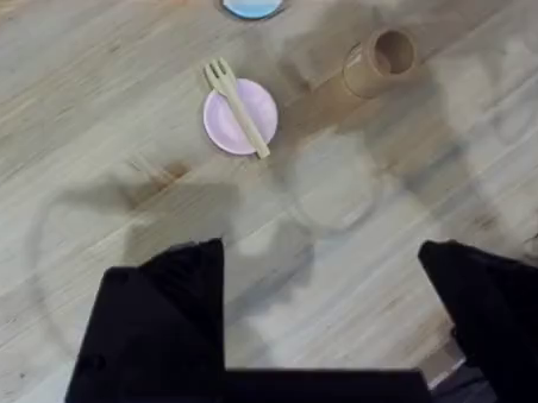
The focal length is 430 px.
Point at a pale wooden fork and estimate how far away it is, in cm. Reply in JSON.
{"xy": [220, 76], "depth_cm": 45.4}
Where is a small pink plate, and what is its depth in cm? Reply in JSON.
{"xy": [223, 128], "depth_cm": 45.5}
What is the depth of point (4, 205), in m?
0.423
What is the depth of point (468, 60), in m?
0.511
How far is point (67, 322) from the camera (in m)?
0.430
